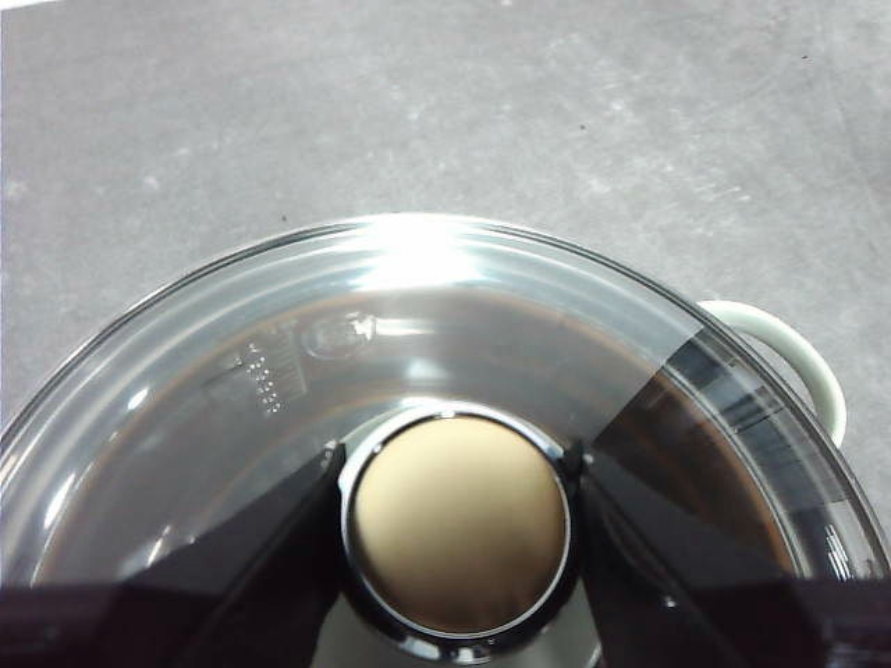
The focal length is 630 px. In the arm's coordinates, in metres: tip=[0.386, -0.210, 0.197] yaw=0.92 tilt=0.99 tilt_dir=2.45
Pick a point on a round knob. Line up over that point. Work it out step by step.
Round knob: at (458, 522)
Spot straight below the gripper: (455, 462)
Gap right in the image ≈ -0.001 m
Gap up in the image ≈ -0.018 m
Image right, in the arm's axes = (cos(yaw), sin(yaw)) = (cos(0.92), sin(0.92)) = (0.606, 0.796)
Image up, in the arm's axes = (-sin(yaw), cos(yaw)) = (-0.796, 0.606)
Move = gap right * image right + gap up * image up = -0.001 * (0.606, 0.796) + (-0.018) * (-0.796, 0.606) = (0.014, -0.012) m
Target = tip + move = (0.386, -0.210) + (0.014, -0.012) = (0.400, -0.222) m
Distance to move = sqrt(0.014^2 + (-0.012)^2) = 0.018 m
Already lined up (within 0.02 m)? 0.018 < 0.02, so yes
